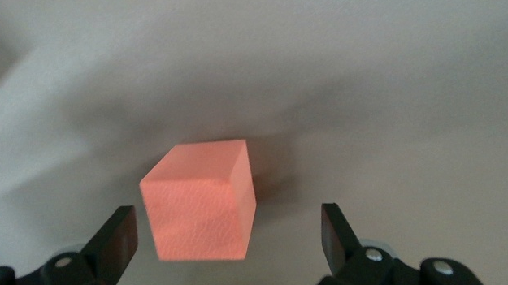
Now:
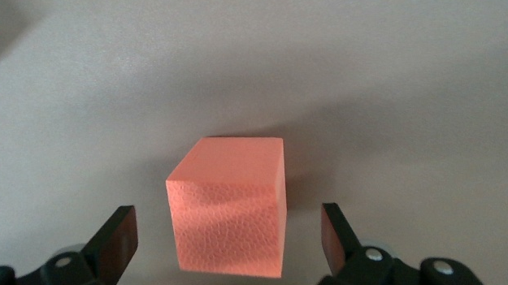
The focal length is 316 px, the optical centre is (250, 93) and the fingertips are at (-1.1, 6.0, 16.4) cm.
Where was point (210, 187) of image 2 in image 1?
[177, 185]
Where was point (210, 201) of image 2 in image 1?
[178, 197]
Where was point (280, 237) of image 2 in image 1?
[245, 225]
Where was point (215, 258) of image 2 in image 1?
[188, 247]
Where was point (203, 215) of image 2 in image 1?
[174, 210]
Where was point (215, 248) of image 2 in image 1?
[187, 238]
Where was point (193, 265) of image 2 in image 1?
[170, 254]
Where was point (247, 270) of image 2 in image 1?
[216, 255]
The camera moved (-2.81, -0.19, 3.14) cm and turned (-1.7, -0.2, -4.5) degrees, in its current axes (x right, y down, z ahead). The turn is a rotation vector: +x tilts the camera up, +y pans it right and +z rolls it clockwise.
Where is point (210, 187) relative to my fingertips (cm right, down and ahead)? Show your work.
In image 1: (177, 185)
Lens distortion: small
Without the rotation = (177, 185) rotated by (1.7, 0.2, 4.5) degrees = (172, 169)
Parallax in x = 172 − 210 = -38 px
Pixels from centre = 172 − 250 = -78 px
Depth = (focal length × move right − pixels from centre × move ahead) ÷ parallax = (316 × (-2.81) − (-78) × 3.14) ÷ (-38) = (-887.96 − (-244.92)) ÷ (-38) = -643.04 ÷ (-38) = 16.9 cm
Right of the camera = (x − centre x) × depth ÷ focal length = (210 − 250) × 16.9 ÷ 316 = -2.1 cm
Down from the camera = (y − centre y) × depth ÷ focal length = (187 − 93) × 16.9 ÷ 316 = 5.0 cm
Offset = (right, down, depth) − fingertips = (-2.1, 5.0, 16.9) − (-1.1, 6.0, 16.4) = (-1.0, -1.0, 0.5) cm
Would closing now pinch that exact spot? maybe
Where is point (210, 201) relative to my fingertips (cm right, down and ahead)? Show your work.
In image 1: (178, 197)
Lens distortion: small
Without the rotation = (178, 197) rotated by (1.7, 0.2, 4.5) degrees = (172, 181)
Parallax in x = 172 − 210 = -38 px
Pixels from centre = 172 − 250 = -78 px
Depth = (focal length × move right − pixels from centre × move ahead) ÷ parallax = (316 × (-2.81) − (-78) × 3.14) ÷ (-38) = (-887.96 − (-244.92)) ÷ (-38) = -643.04 ÷ (-38) = 16.9 cm
Right of the camera = (x − centre x) × depth ÷ focal length = (210 − 250) × 16.9 ÷ 316 = -2.1 cm
Down from the camera = (y − centre y) × depth ÷ focal length = (201 − 93) × 16.9 ÷ 316 = 5.8 cm
Offset = (right, down, depth) − fingertips = (-2.1, 5.8, 16.9) − (-1.1, 6.0, 16.4) = (-1.0, -0.2, 0.5) cm
Would closing now pinch that exact spot? maybe
